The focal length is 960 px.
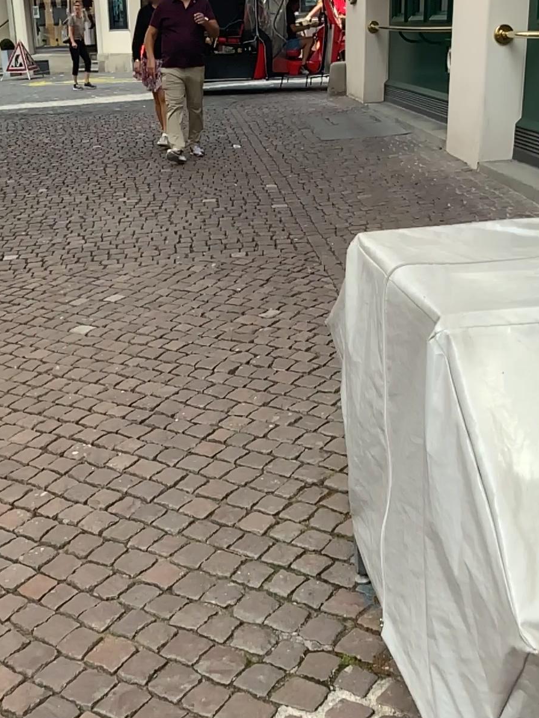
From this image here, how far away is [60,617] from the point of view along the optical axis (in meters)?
2.41

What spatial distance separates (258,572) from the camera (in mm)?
2516

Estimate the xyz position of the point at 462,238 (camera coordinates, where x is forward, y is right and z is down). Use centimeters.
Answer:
(178, 35, -22)

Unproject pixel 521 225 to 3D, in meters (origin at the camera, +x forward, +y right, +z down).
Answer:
(1.78, 0.45, -0.24)

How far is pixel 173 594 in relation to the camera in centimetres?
246

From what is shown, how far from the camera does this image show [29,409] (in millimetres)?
3661

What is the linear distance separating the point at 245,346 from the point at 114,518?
1.41 metres

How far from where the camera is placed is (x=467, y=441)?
1414 mm

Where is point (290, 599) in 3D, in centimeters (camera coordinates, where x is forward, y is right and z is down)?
(239, 5, 60)

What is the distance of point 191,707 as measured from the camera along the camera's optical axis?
2.05 m

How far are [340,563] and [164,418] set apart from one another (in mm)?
1153

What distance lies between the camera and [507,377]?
149cm

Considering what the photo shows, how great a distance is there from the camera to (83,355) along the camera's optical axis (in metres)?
4.15

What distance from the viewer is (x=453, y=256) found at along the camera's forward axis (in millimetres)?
1726

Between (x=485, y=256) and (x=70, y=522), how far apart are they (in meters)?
1.64

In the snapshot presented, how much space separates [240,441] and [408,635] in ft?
4.88
